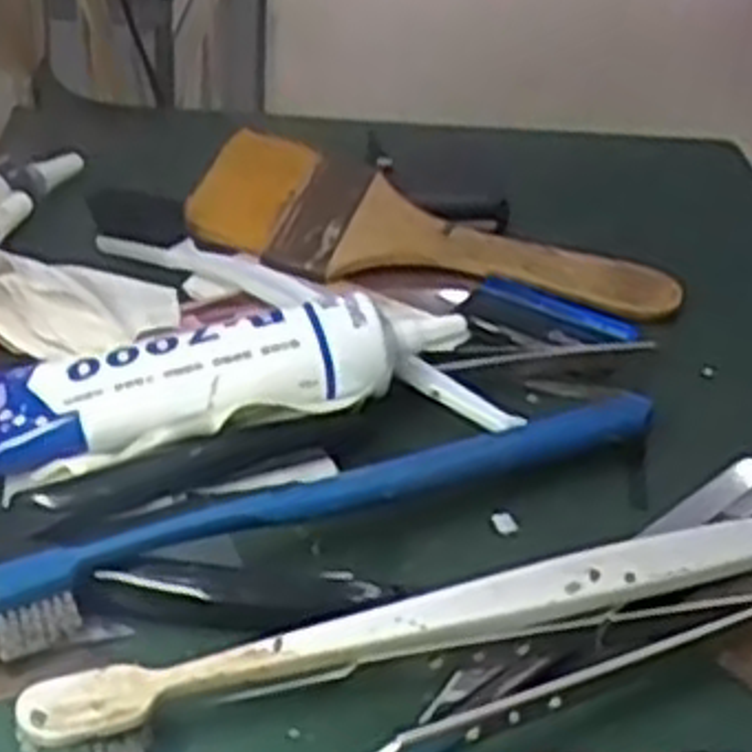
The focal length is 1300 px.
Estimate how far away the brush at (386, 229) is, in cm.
44.3
